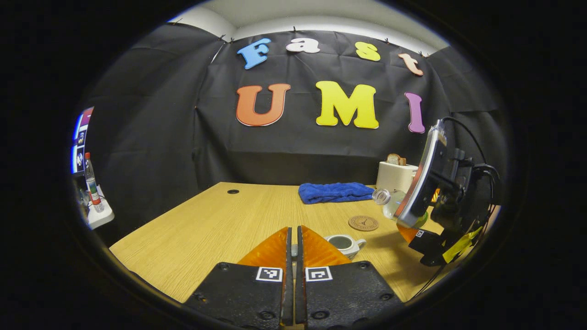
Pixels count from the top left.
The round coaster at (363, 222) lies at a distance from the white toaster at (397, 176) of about 30.0cm.
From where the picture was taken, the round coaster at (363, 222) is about 34.3cm away.
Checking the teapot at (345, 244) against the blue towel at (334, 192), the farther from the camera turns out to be the blue towel.
